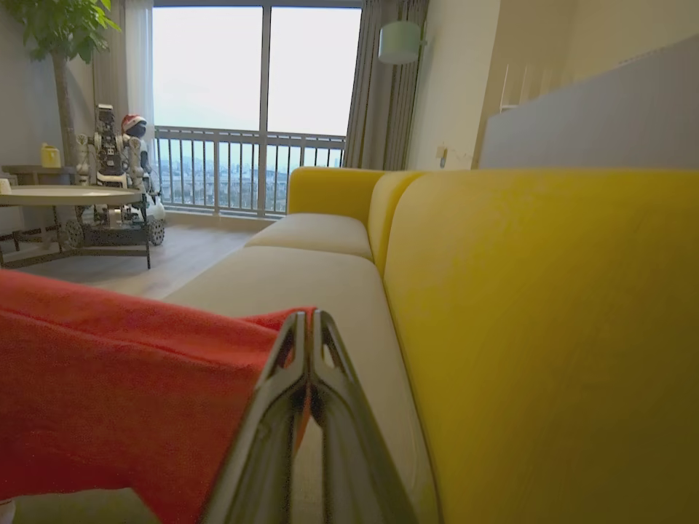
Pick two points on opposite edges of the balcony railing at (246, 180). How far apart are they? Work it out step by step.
Real span ≈ 82.3 cm
Endpoints: (245, 213), (250, 131)
Span in pixels = sqrt((250 - 245)^2 + (213 - 131)^2) = 82 px
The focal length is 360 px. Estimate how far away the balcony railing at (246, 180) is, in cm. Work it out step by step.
Distance = focal length * real span / span in pixels = 360 * 82.3 / 82 = 361.3 cm
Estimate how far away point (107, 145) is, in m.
2.48
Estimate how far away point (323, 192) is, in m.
2.60
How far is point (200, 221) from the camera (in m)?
3.80
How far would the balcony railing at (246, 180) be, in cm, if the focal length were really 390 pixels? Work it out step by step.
Distance = focal length * real span / span in pixels = 390 * 82.3 / 82 = 391.4 cm
